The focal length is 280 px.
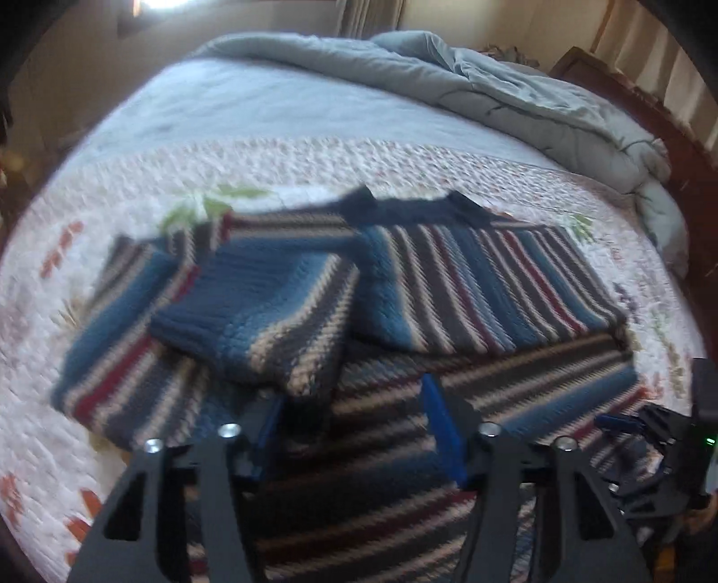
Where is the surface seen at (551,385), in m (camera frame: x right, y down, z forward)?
(0.170, 0.072, 0.193)

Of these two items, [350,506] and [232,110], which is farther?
[232,110]

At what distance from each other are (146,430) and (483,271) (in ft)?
0.987

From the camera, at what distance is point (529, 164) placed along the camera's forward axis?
1.543 feet

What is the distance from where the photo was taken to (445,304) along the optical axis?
211mm

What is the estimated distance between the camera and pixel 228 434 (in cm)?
7.1

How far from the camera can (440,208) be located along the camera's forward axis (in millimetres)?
296

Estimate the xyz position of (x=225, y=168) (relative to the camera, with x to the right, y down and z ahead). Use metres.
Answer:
(-0.175, -0.178, 0.298)

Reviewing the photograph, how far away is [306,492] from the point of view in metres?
0.130

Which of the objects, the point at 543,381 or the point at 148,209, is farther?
the point at 148,209

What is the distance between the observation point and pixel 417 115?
0.526 meters

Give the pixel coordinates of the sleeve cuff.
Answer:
(251,332)

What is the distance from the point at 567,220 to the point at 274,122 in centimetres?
56.8

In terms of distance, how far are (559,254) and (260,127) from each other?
514mm

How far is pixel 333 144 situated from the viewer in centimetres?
37.7

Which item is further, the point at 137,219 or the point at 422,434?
the point at 137,219

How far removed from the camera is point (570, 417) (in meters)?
0.179

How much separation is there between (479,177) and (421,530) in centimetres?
47.0
